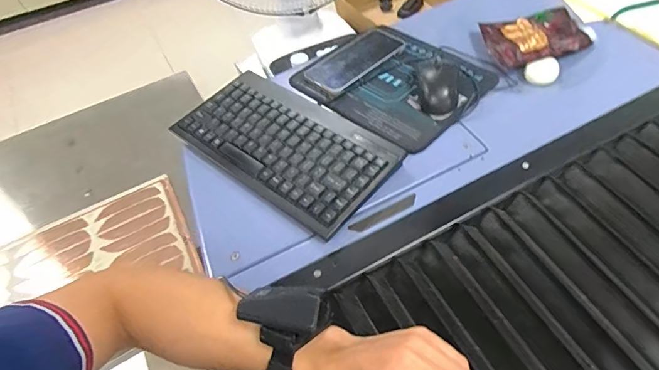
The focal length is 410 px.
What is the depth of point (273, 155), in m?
0.509
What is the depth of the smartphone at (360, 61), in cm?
64.0
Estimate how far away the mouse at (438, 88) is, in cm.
57.6
